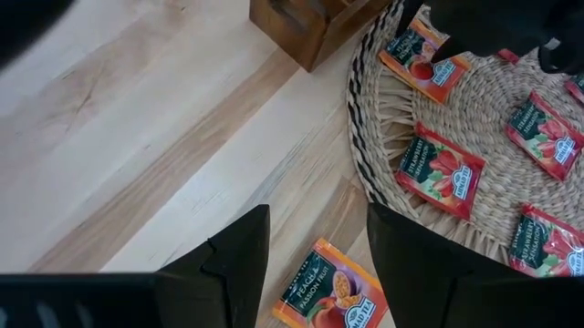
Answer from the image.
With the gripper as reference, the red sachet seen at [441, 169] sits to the right.
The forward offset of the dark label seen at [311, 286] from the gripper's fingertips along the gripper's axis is 8 cm.
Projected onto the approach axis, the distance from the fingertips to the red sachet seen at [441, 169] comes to 15 cm.
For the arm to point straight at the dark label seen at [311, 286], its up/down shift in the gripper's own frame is 10 cm down.
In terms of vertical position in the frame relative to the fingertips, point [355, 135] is further up.
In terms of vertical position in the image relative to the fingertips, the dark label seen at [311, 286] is further down.
